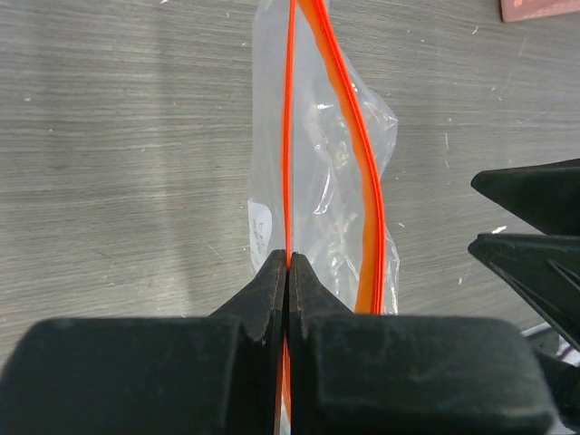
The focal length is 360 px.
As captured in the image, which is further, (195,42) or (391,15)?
(391,15)

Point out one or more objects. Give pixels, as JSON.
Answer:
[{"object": "orange-red zipper", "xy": [286, 136]}]

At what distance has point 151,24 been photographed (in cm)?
25.7

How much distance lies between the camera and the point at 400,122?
37.0cm

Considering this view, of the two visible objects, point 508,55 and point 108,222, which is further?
point 508,55

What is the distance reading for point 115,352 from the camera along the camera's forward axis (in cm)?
3.3

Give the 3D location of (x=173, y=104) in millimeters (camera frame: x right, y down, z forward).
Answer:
(-89, -87, 269)

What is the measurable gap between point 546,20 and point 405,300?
0.424 metres

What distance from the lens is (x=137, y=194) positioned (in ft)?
0.860

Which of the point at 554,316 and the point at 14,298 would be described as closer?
the point at 554,316

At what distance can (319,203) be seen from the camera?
1.088 ft

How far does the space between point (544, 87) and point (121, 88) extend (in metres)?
0.529

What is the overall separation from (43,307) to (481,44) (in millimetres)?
511

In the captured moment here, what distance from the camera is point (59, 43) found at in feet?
0.765

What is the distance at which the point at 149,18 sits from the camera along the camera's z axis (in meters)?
0.256

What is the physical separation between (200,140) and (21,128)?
116 mm

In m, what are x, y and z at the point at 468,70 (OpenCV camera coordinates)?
(0.209, -0.174, 0.412)

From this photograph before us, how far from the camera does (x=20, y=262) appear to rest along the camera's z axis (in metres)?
0.233
